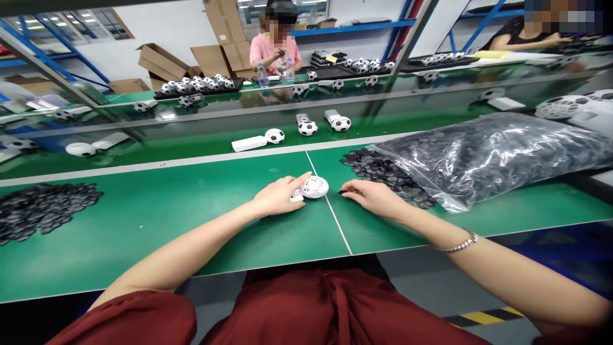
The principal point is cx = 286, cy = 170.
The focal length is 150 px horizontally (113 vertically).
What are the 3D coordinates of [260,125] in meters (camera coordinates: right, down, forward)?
(-0.346, -0.798, 2.011)

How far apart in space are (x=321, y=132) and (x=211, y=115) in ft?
5.380

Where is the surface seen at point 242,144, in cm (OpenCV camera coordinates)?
(-14.0, -11.2, 48.3)

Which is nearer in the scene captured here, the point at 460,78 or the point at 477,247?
the point at 477,247

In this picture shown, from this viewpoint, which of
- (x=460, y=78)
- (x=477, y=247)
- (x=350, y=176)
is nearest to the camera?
(x=477, y=247)

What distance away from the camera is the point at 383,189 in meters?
0.264

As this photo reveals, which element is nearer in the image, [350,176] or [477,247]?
[477,247]

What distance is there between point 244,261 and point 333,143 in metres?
0.448

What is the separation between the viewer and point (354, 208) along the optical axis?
324mm

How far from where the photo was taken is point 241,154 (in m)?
0.482

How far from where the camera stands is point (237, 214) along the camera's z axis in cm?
24.1

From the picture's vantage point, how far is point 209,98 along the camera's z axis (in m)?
0.963

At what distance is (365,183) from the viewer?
0.914 feet

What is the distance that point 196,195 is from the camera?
1.242 feet

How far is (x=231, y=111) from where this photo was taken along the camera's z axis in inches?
69.38

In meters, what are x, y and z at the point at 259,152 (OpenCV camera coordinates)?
(-0.086, -0.075, 0.478)

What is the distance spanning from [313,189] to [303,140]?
1.068 ft

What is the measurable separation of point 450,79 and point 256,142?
2857 millimetres

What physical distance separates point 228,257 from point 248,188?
18.5 cm

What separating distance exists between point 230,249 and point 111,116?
1446 mm

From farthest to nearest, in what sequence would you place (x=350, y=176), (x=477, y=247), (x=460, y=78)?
(x=460, y=78) → (x=350, y=176) → (x=477, y=247)

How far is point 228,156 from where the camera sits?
1.580 feet
